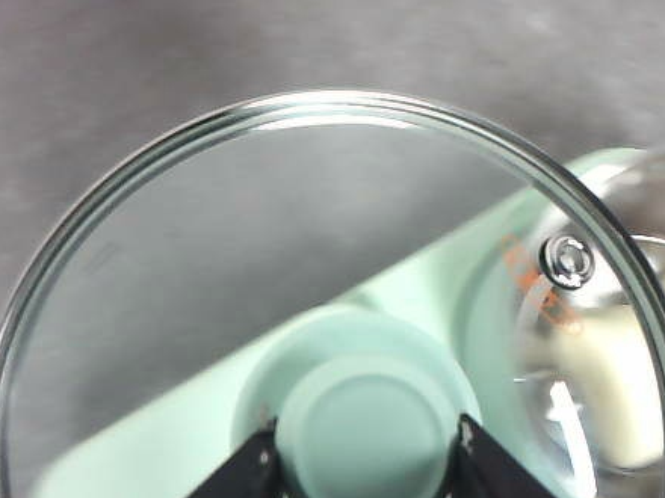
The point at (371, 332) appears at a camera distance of 12.0 centimeters.
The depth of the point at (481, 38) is 43.0 centimeters.
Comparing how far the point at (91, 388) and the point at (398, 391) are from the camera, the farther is the point at (91, 388).
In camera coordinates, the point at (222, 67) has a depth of 41.8 centimeters.
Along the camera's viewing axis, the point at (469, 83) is 42.3 centimeters out.
